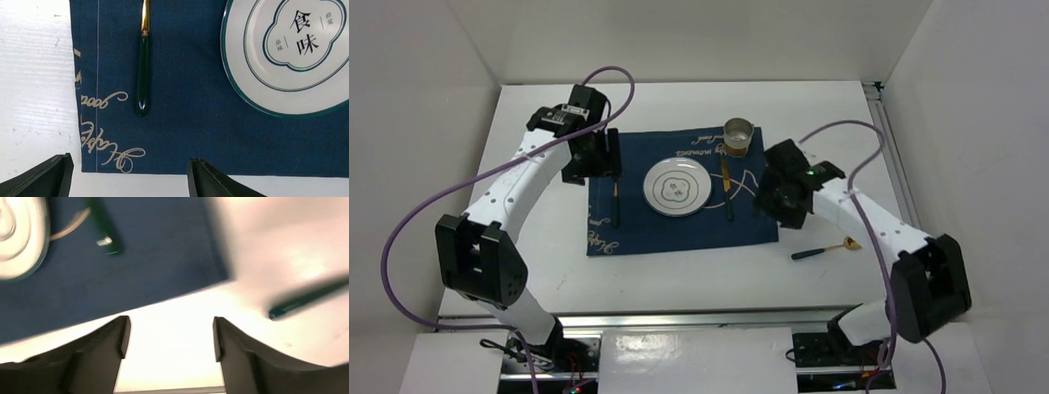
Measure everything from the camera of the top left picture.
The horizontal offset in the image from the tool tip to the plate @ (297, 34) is 15.7 cm to the right.
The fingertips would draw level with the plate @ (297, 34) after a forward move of 15.9 cm.
